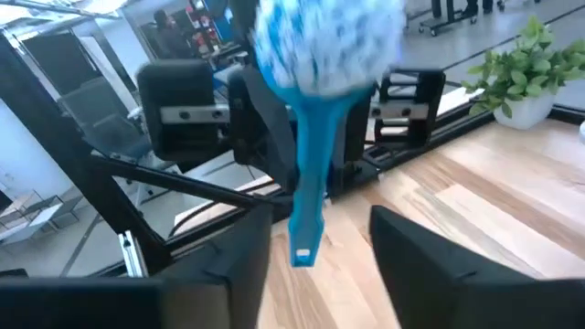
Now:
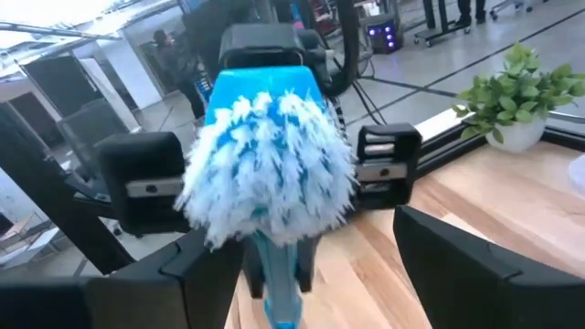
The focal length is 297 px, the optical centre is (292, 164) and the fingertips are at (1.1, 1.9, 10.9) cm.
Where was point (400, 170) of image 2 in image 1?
[422, 111]
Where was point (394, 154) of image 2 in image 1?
[416, 96]
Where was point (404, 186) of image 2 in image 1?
[424, 131]
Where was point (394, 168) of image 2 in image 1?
[416, 109]
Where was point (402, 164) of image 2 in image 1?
[424, 105]
